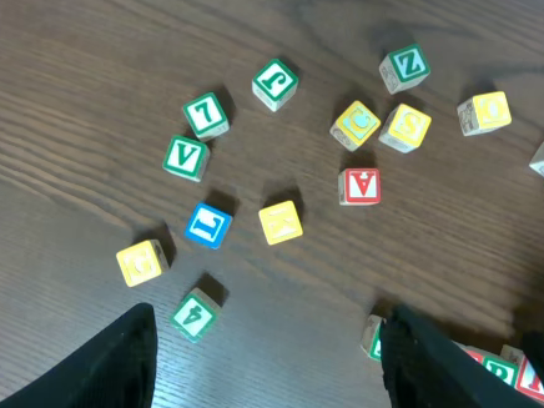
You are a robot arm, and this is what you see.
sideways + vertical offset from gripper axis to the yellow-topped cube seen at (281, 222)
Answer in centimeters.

1.3 cm to the right, 10.6 cm down.

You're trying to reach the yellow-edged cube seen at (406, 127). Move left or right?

Right.

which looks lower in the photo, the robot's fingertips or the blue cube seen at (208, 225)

The robot's fingertips.

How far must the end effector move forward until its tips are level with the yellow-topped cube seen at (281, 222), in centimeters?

21.8 cm.

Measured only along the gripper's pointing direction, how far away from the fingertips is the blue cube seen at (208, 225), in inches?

8.5 in.

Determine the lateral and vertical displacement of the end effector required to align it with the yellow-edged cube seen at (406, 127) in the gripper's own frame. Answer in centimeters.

12.1 cm to the right, 3.8 cm down.

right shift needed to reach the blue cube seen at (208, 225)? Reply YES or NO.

NO.

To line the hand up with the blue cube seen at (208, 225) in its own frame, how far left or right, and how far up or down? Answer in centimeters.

4.7 cm to the left, 10.7 cm down.

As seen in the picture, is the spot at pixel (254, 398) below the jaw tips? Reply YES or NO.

YES.

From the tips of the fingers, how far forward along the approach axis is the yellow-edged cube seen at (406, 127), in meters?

0.264 m.

